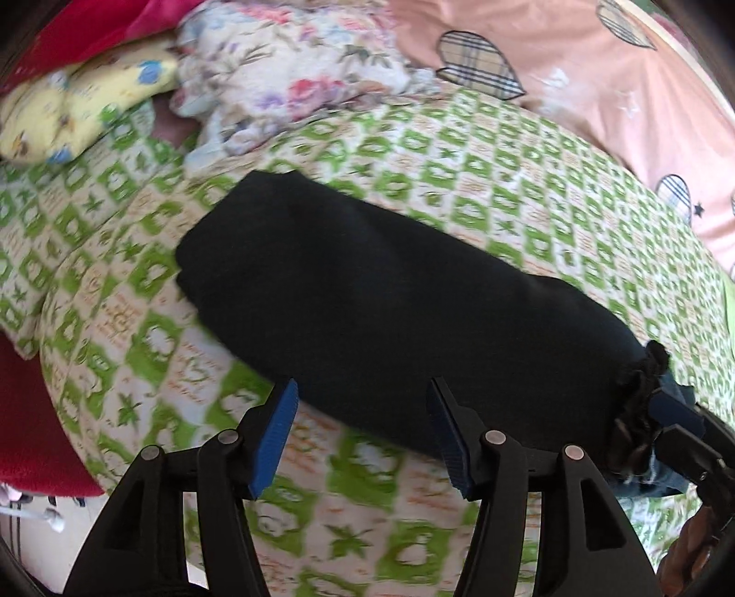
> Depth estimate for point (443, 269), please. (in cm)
That's 17.3cm.
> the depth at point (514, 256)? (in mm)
Its depth is about 229mm.
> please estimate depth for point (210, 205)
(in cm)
Somewhere near 21.2cm.
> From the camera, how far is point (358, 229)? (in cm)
Around 17.1cm.
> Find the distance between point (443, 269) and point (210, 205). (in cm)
Roughly 20.0cm in a straight line.
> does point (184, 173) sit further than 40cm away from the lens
no
